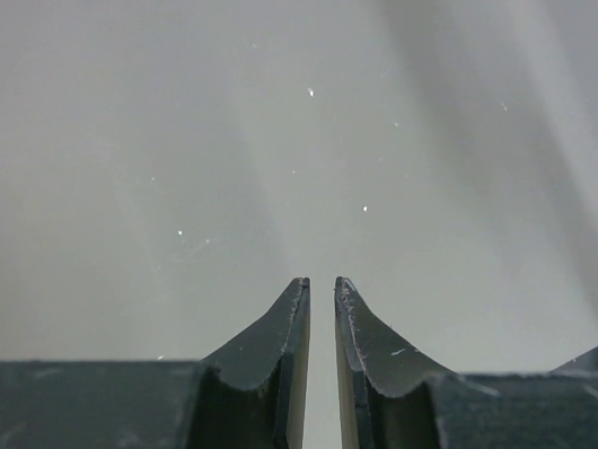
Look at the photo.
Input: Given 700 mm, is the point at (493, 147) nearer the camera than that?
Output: Yep
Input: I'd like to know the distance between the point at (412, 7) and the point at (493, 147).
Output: About 145 mm
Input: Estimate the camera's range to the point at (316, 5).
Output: About 375 mm
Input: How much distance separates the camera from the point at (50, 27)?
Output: About 335 mm
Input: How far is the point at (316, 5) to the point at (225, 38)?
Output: About 85 mm
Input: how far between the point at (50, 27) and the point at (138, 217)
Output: About 155 mm
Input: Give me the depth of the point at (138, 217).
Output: About 332 mm
